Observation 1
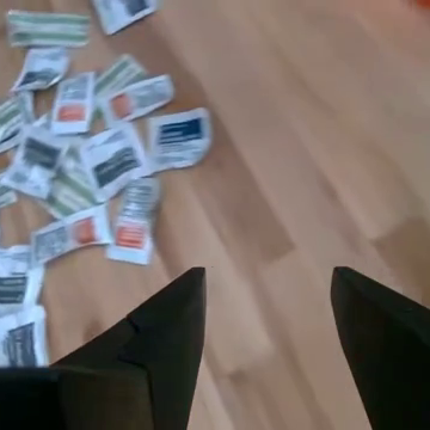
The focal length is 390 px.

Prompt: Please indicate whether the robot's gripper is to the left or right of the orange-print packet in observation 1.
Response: right

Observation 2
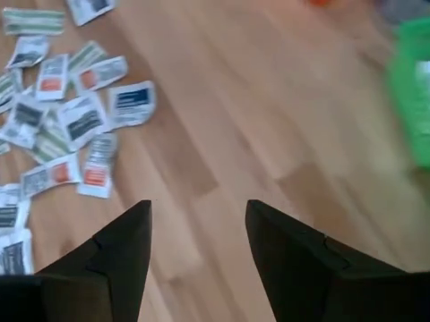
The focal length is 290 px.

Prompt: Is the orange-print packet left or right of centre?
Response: left

